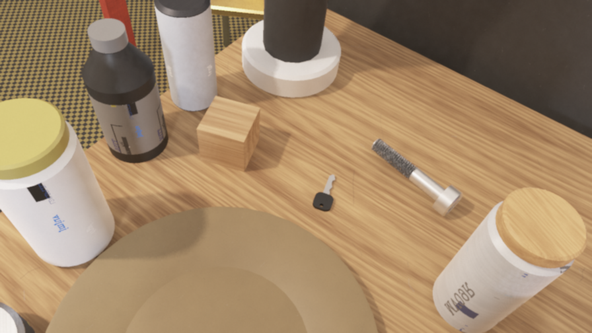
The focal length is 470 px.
Measured in 3D, the distance from the jar located at (50, 185) to the bottle located at (124, 94) is 11.7 cm.
Pixel (471, 167) and the bolt located at (419, 178) are 8.2 cm apart.
The bolt located at (419, 178) sits 47.7 cm from the camera.
